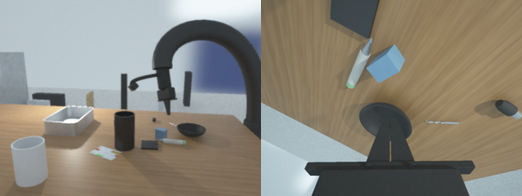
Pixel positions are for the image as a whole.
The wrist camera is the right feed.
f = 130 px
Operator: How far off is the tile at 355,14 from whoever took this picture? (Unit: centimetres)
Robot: 15.8 centimetres
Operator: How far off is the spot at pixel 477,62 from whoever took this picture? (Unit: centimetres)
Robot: 16.0 centimetres
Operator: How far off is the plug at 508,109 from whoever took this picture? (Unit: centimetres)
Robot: 16.9 centimetres
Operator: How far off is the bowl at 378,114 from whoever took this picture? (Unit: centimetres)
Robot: 27.1 centimetres
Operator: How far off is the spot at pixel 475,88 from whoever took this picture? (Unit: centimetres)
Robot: 18.1 centimetres
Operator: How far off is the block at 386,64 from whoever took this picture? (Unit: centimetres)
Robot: 15.6 centimetres
